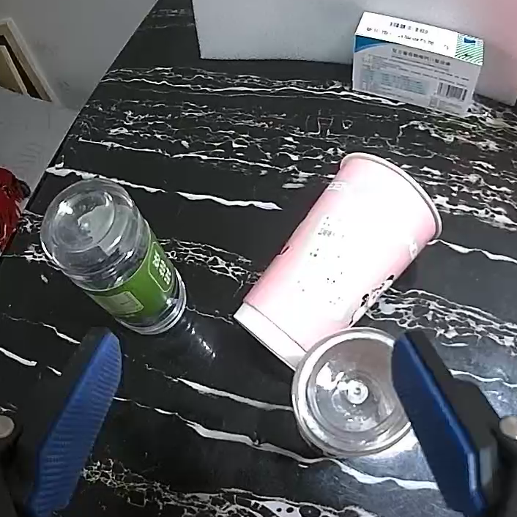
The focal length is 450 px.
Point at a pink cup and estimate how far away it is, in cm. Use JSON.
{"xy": [373, 217], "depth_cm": 28.2}
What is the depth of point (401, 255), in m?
0.286
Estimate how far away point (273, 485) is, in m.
0.270
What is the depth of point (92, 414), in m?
0.096
